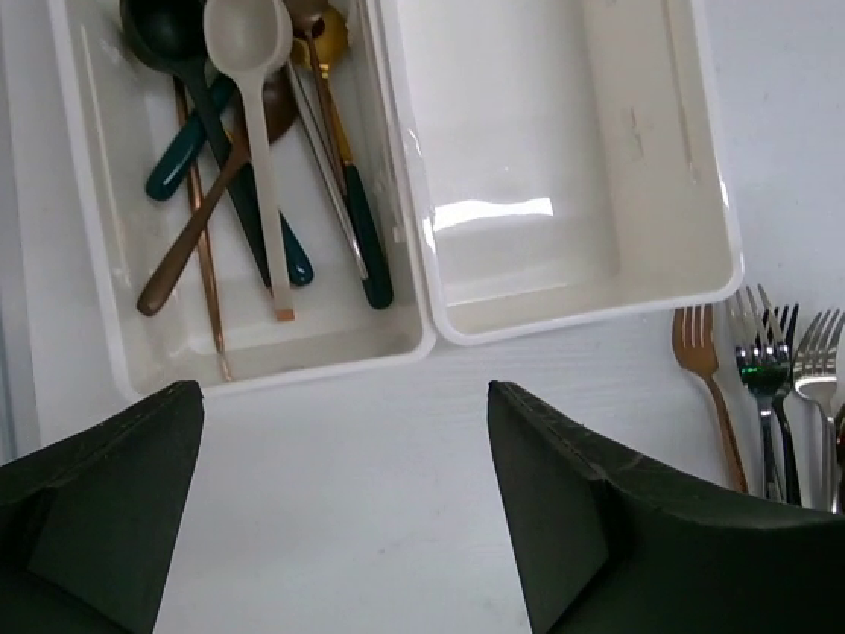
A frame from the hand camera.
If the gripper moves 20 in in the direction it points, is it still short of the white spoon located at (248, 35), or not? No.
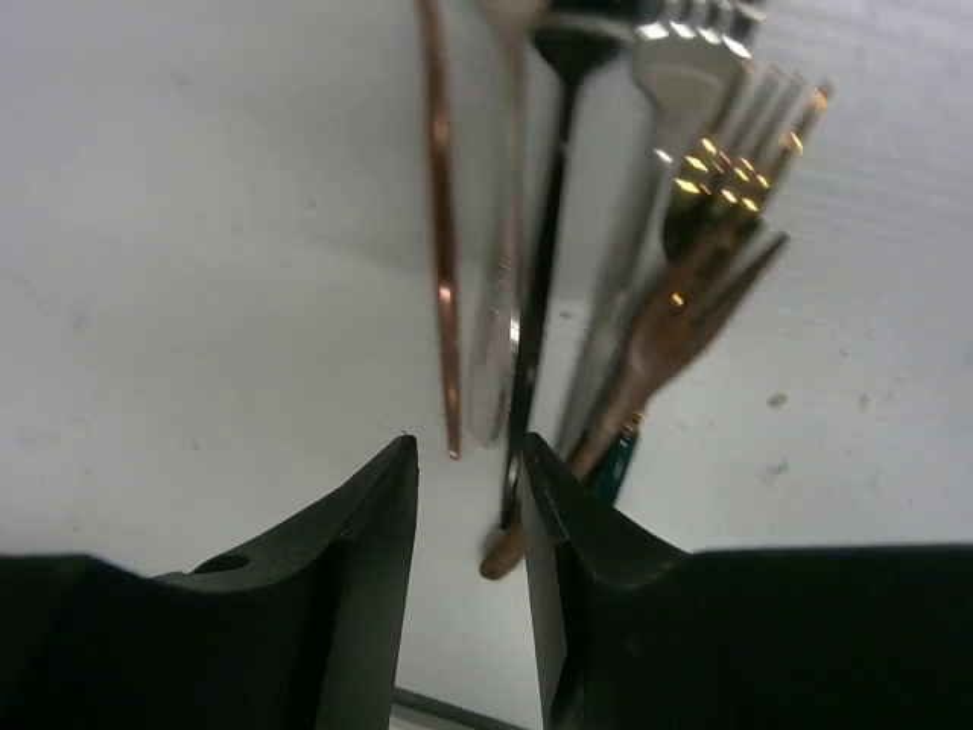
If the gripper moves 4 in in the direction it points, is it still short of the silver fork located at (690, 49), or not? No.
